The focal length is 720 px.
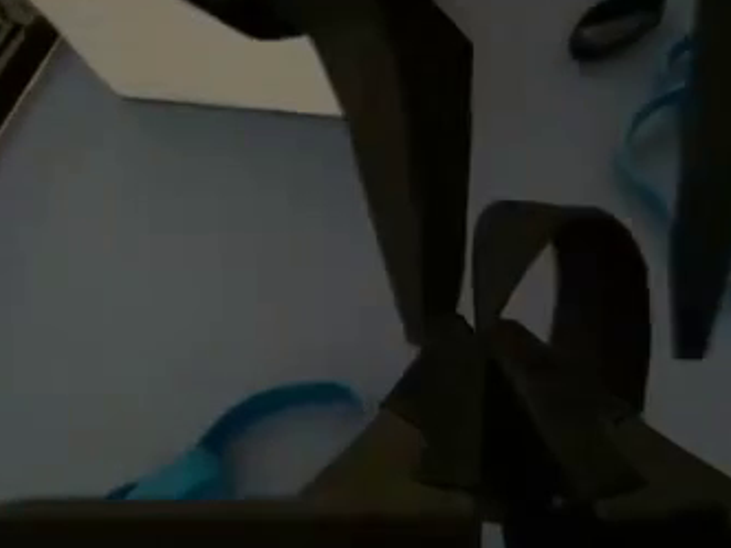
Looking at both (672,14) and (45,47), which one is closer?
(672,14)

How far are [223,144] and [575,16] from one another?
0.666 feet

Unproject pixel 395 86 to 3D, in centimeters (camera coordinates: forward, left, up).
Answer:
(12.3, -0.5, 3.3)

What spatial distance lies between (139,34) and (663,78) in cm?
25.5

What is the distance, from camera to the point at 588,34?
0.35 meters

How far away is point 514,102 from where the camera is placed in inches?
13.93

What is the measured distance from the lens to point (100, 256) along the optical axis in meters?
0.36

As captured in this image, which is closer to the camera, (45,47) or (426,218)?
(426,218)

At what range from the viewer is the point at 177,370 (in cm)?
31.5

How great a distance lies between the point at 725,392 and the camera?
26.2 cm

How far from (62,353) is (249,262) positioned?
0.298 ft

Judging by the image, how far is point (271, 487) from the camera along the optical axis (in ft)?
0.92

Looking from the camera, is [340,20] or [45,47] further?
[45,47]

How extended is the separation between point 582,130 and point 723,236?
0.826 feet

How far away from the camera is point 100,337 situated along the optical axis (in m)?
0.33

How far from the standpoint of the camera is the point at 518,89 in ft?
1.17

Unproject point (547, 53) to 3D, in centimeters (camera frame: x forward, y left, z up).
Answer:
(36.6, -9.7, 11.7)

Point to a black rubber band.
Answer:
(564, 291)
